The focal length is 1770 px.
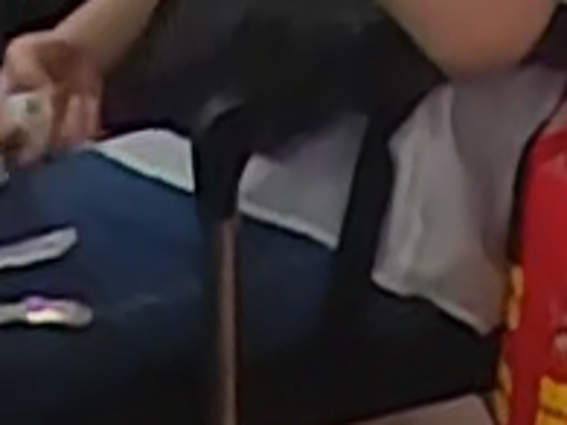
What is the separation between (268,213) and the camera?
3.750 feet

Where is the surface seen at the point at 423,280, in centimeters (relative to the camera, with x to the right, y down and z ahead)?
(9.0, 4.4, 114.0)

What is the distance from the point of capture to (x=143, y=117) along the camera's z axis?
4.188 ft

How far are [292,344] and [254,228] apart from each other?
8.2cm

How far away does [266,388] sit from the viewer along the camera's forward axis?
1133 millimetres

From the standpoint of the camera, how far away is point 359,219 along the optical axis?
1153mm

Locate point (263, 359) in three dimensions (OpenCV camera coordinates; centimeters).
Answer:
(-1.3, 9.2, 110.8)

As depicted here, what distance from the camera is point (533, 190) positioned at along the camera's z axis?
3.667 ft

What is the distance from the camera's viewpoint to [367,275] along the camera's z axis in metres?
1.132

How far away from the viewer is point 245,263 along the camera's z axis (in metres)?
1.134

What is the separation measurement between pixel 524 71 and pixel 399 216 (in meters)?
0.122

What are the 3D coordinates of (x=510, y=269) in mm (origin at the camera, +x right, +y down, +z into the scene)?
(153, 38, 1187)

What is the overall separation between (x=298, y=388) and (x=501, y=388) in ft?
0.468

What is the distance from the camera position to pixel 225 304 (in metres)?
1.150

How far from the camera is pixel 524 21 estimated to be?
107.7 centimetres
